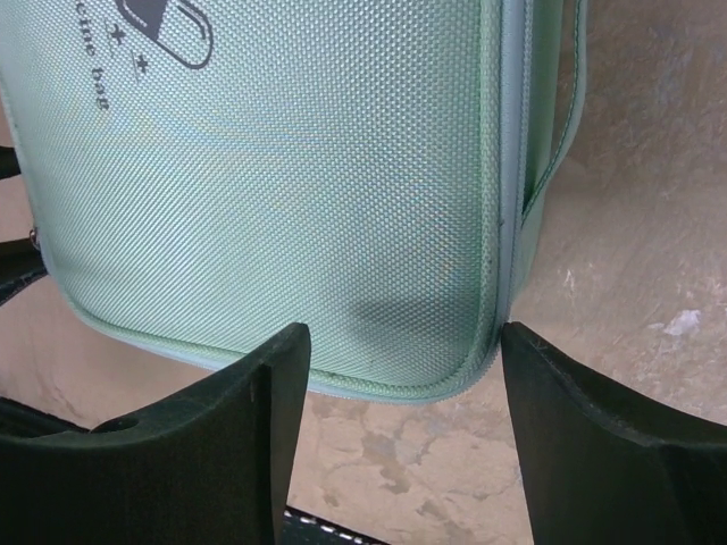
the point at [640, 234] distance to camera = 0.20 meters.
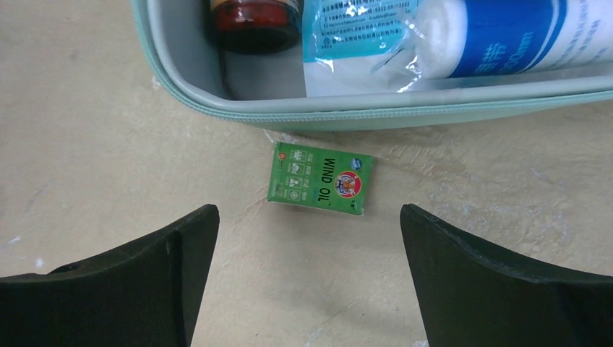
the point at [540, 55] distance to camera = 0.12 meters.
